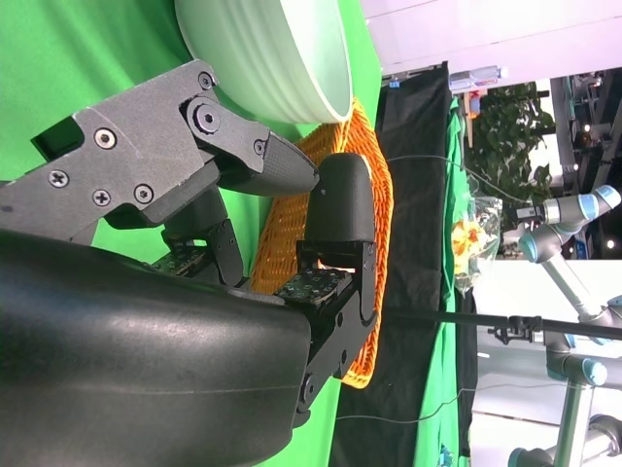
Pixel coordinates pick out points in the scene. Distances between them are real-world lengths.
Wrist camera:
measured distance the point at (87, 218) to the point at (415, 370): 35 inches
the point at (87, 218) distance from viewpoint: 3 inches
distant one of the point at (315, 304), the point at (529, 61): the point at (529, 61)
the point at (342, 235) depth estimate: 7 inches
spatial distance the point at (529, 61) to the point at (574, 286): 66 inches
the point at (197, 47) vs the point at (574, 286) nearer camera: the point at (197, 47)
